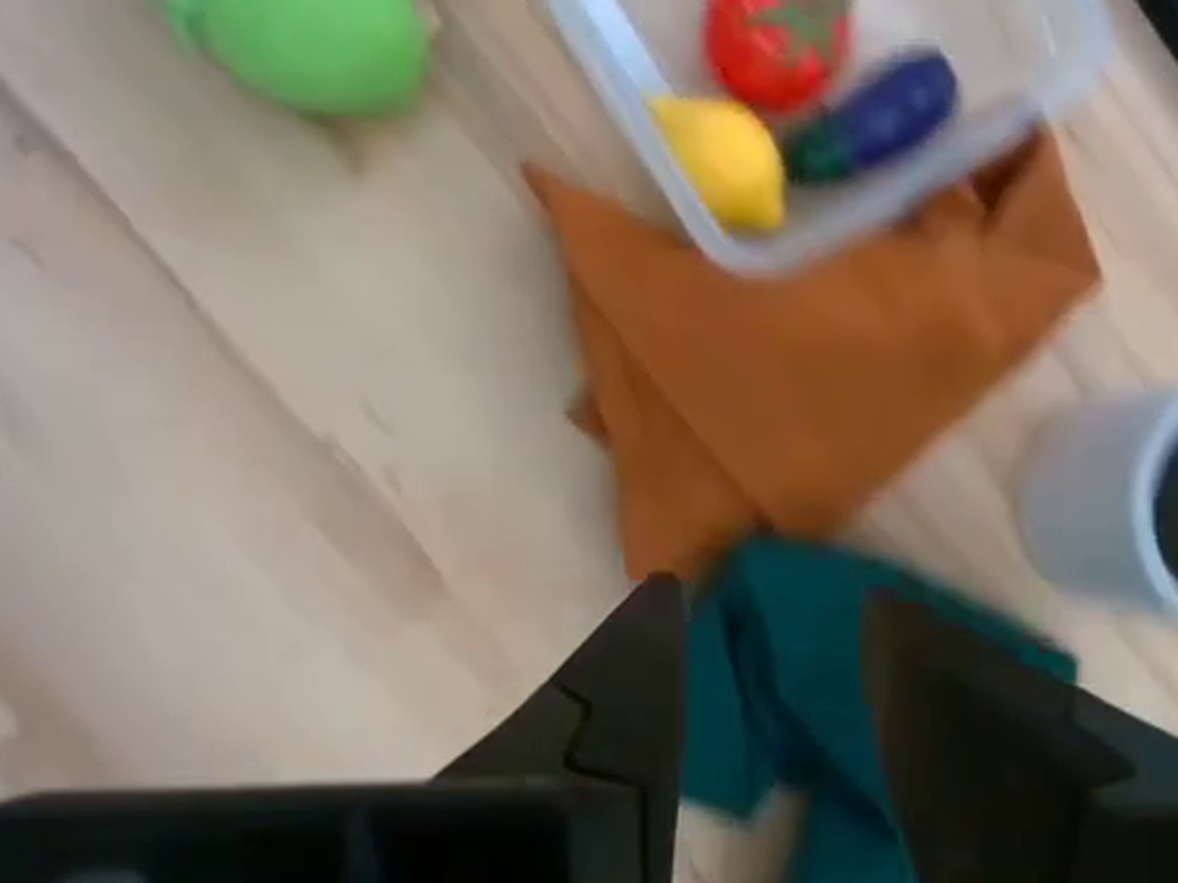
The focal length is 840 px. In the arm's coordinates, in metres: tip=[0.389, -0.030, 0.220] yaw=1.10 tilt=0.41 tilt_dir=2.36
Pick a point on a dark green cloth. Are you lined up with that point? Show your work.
Dark green cloth: at (780, 728)
Going straight down, the gripper lands at: (643, 541)
Gap right in the picture ≈ 0.051 m
Gap up in the picture ≈ -0.069 m
Picture right, in the arm's axes = (cos(yaw), sin(yaw)) = (cos(1.10), sin(1.10)) = (0.454, 0.891)
Picture up, in the arm's axes = (-sin(yaw), cos(yaw)) = (-0.891, 0.454)
Move = gap right × picture right + gap up × picture up = 0.051 × (0.454, 0.891) + (-0.069) × (-0.891, 0.454) = (0.085, 0.014) m
New position = tip + move = (0.389, -0.030) + (0.085, 0.014) = (0.474, -0.016) m
Distance to move = √(0.085² + 0.014²) = 0.086 m
Lined up (within 0.02 m)? 0.086 ≥ 0.02, so no
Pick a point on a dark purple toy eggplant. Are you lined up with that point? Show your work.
Dark purple toy eggplant: at (894, 112)
Going straight down, the gripper lands at: (643, 541)
Gap right in the picture ≈ 0.091 m
Gap up in the picture ≈ 0.160 m
Picture right, in the arm's axes = (cos(yaw), sin(yaw)) = (cos(1.10), sin(1.10)) = (0.454, 0.891)
Picture up, in the arm's axes = (-sin(yaw), cos(yaw)) = (-0.891, 0.454)
Move = gap right × picture right + gap up × picture up = 0.091 × (0.454, 0.891) + 0.160 × (-0.891, 0.454) = (-0.101, 0.154) m
New position = tip + move = (0.389, -0.030) + (-0.101, 0.154) = (0.288, 0.124) m
Distance to move = √((-0.101)² + 0.154²) = 0.184 m
Lined up (within 0.02 m)? 0.184 ≥ 0.02, so no
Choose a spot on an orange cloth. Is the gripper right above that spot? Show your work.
Orange cloth: at (775, 387)
Going straight down, the gripper lands at: (643, 541)
Gap right in the picture ≈ 0.042 m
Gap up in the picture ≈ 0.054 m
Picture right, in the arm's axes = (cos(yaw), sin(yaw)) = (cos(1.10), sin(1.10)) = (0.454, 0.891)
Picture up, in the arm's axes = (-sin(yaw), cos(yaw)) = (-0.891, 0.454)
Move = gap right × picture right + gap up × picture up = 0.042 × (0.454, 0.891) + 0.054 × (-0.891, 0.454) = (-0.029, 0.062) m
New position = tip + move = (0.389, -0.030) + (-0.029, 0.062) = (0.360, 0.032) m
Distance to move = √((-0.029)² + 0.062²) = 0.068 m
Lined up (within 0.02 m)? 0.068 ≥ 0.02, so no
